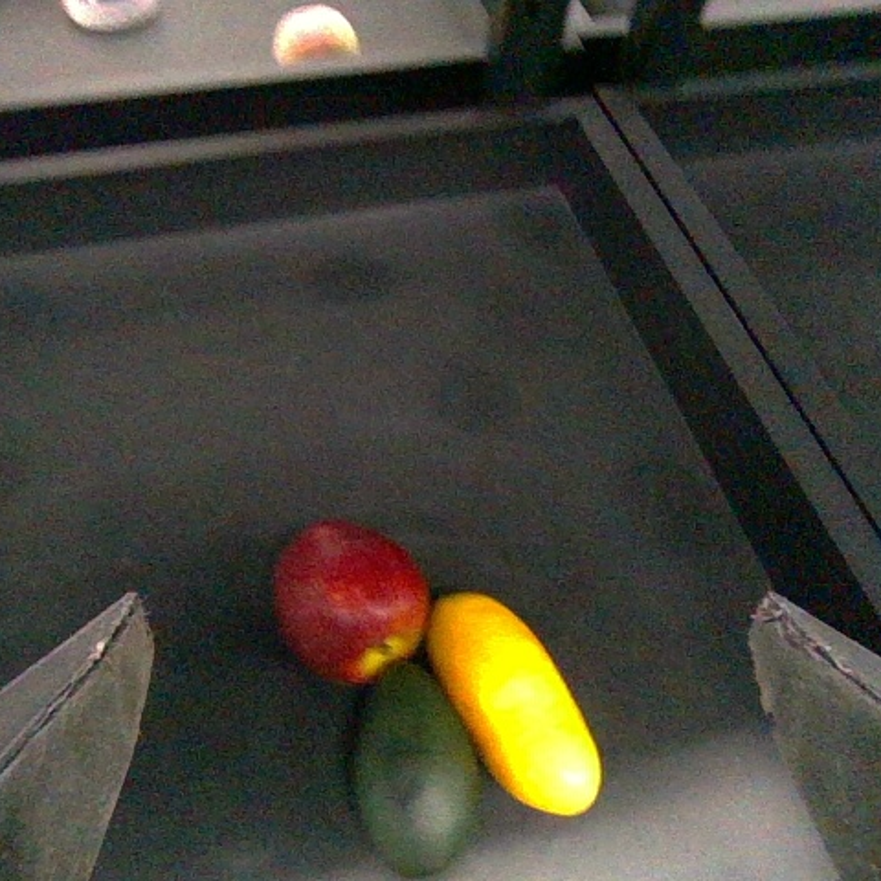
Aligning the fingers with the dark green fruit at column 413, row 764, as seen in the wrist camera, takes a vertical move of 0.225m down.
Aligning the fingers with the yellow-orange mango, as seen in the wrist camera, takes a vertical move of 0.211m down.
The distance from the fingertips to the red fruit at column 349, row 599 is 0.276m.
Centering the tool tip on the yellow-orange mango calls for a sideways translation of 0.058m to the right.
For the fingertips to be even with the yellow-orange mango, the arm must advance 0.167m.
